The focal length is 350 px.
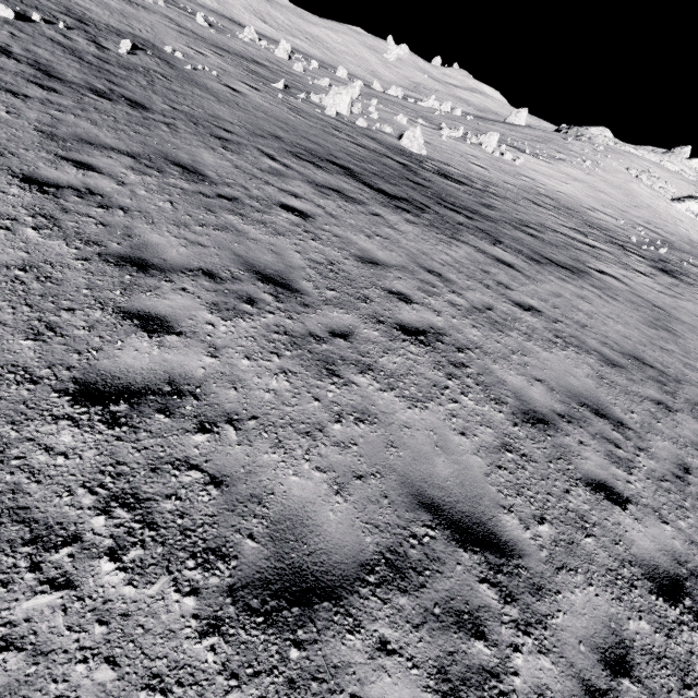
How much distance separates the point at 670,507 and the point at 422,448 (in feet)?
12.1

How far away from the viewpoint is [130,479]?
257cm

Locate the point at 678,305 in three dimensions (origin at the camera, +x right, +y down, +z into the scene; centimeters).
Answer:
(1465, -191, 1550)

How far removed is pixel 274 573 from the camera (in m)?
2.46

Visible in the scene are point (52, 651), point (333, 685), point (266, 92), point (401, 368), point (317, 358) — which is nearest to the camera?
point (52, 651)

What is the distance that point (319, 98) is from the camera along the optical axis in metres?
22.6

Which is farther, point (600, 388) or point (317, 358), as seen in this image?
point (600, 388)

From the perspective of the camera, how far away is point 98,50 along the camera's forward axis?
12.0 m

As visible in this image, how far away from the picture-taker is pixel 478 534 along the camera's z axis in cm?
328

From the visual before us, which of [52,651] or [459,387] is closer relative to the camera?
[52,651]

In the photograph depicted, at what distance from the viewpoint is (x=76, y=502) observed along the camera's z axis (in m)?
2.36

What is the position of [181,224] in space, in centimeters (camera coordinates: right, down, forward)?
(-265, -198, 553)

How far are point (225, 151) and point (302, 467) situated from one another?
8.90 meters

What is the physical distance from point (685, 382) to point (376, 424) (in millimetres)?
9293

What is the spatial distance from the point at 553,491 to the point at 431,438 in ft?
5.16

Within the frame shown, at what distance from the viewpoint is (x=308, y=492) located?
2.99 metres

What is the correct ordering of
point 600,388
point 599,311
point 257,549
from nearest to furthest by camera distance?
1. point 257,549
2. point 600,388
3. point 599,311

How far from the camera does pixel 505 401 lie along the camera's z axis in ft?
16.7

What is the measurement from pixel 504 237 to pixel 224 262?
11.6 m

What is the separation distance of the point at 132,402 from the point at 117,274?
197 cm

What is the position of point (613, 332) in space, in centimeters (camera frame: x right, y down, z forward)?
(717, -46, 946)

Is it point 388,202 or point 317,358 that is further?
point 388,202

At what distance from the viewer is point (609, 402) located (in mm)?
6246
